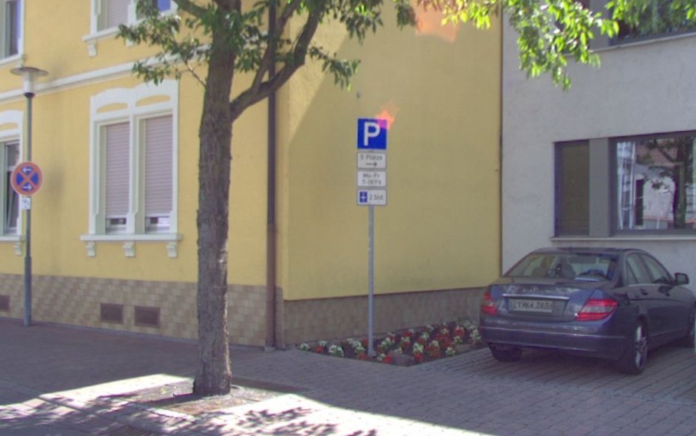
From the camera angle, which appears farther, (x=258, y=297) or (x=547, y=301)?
(x=258, y=297)

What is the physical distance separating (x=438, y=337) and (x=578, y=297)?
3.33 meters

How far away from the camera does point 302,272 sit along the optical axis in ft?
34.1

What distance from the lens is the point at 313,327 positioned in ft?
34.9

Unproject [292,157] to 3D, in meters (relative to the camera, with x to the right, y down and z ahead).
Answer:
(-0.75, -0.78, 10.27)

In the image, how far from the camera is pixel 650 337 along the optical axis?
9.04m

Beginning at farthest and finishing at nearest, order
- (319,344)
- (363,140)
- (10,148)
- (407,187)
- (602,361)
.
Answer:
(10,148), (407,187), (363,140), (319,344), (602,361)

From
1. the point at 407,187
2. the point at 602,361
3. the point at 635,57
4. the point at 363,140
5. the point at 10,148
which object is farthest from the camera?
the point at 10,148

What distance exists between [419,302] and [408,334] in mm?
1147

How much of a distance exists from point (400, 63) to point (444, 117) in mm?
1504

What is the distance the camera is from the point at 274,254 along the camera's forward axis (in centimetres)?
1026

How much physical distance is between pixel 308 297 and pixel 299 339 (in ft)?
1.90

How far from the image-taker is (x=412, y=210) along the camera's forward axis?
12446mm

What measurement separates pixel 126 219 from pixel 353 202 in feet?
13.3

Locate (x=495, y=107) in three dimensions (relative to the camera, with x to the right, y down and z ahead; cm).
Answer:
(280, -202, 1467)

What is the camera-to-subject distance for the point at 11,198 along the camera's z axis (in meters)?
15.1

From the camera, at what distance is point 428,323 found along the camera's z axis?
1276cm

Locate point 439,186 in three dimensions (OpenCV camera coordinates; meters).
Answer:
(1.56, -0.53, 13.12)

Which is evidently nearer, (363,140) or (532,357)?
(532,357)

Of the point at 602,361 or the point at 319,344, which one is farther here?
the point at 319,344

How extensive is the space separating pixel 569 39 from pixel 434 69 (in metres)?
5.92

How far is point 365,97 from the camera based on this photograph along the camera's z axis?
11551 mm

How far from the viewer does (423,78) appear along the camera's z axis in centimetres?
1273
